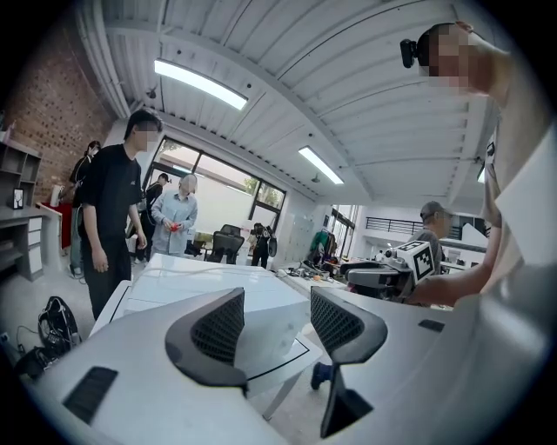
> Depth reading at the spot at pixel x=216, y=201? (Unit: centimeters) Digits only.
311
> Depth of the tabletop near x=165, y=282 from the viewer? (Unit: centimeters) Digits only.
26
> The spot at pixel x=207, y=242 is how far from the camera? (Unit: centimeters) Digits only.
295
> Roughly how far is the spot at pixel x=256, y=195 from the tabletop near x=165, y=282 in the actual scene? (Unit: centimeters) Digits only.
360
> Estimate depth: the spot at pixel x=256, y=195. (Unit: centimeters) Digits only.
371
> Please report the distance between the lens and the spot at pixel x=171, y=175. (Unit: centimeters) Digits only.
237
